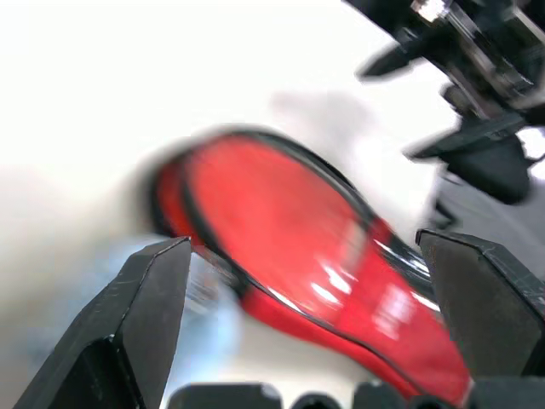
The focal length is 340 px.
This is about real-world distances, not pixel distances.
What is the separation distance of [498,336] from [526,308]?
0.42 inches

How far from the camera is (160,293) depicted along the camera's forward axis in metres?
0.078

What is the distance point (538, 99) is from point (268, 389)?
0.812ft

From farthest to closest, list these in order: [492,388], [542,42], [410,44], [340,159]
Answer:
[340,159]
[410,44]
[542,42]
[492,388]

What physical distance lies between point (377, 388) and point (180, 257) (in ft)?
0.202

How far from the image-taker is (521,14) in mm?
200

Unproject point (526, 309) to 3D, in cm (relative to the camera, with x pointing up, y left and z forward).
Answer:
(-1.9, -4.8, 6.2)

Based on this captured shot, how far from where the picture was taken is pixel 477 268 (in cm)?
7.7

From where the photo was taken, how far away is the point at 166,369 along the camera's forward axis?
0.078 m

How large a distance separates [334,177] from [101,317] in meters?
0.259

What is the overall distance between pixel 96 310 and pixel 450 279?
0.085 meters

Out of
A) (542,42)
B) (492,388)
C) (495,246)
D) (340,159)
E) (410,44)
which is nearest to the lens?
(492,388)

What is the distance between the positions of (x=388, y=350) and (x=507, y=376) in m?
0.177

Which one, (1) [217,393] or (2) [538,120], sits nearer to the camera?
(1) [217,393]

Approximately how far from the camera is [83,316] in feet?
0.208

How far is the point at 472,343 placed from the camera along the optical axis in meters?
0.078

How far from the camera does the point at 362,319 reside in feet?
0.758

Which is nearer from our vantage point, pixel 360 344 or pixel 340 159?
pixel 360 344

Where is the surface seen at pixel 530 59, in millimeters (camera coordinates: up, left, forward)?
(91, -158, 202)

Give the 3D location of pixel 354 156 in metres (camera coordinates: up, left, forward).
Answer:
(0.057, -0.094, 0.382)

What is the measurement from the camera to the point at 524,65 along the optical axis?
0.674 ft

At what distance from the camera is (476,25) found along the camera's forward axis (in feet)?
0.732

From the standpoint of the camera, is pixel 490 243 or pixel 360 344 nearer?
pixel 490 243
